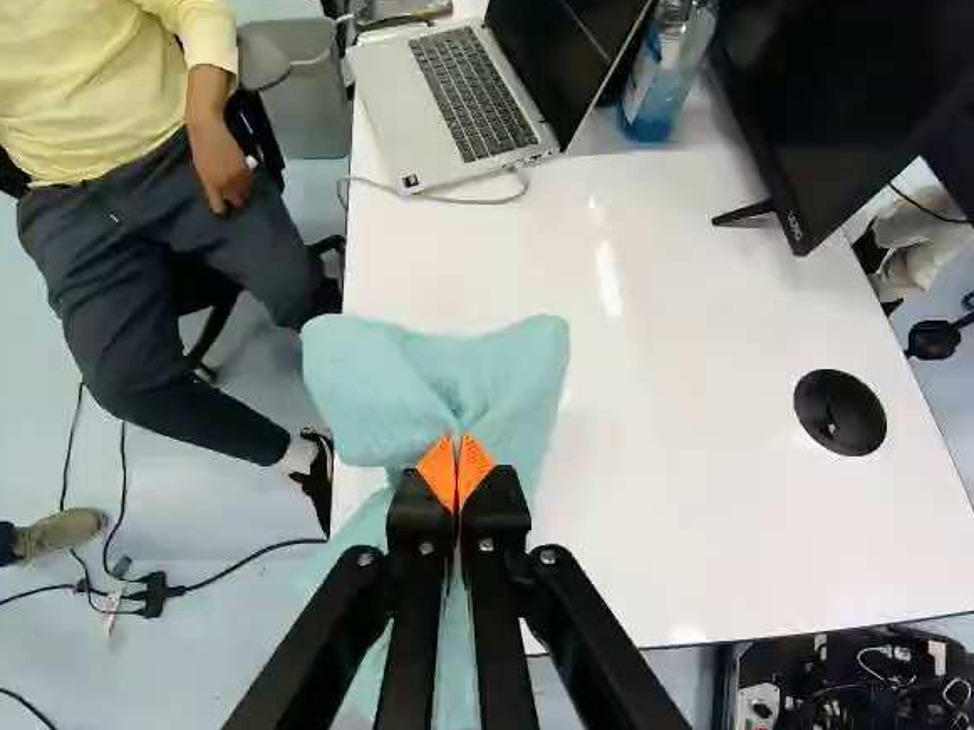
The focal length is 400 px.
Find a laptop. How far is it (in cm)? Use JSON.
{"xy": [476, 99], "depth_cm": 55.6}
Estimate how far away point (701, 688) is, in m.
0.951
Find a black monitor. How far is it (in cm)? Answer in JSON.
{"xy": [845, 62], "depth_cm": 33.6}
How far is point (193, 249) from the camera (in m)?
0.746
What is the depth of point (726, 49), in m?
0.495
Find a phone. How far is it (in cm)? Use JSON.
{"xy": [428, 0], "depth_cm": 65.1}
